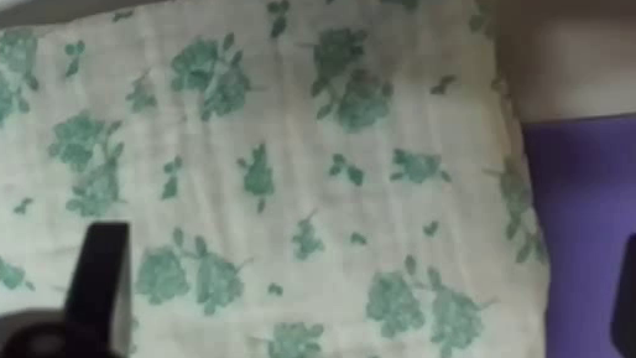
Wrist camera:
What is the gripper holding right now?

Nothing that can be seen.

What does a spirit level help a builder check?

Whether a surface is level or plumb.

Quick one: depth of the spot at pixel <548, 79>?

About 25.2 cm from the camera.

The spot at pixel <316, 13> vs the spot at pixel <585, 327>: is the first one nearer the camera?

Yep

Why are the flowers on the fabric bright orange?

They're not orange; they're green.

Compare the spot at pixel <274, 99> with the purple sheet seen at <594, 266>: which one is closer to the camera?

The spot at pixel <274, 99> is in front.

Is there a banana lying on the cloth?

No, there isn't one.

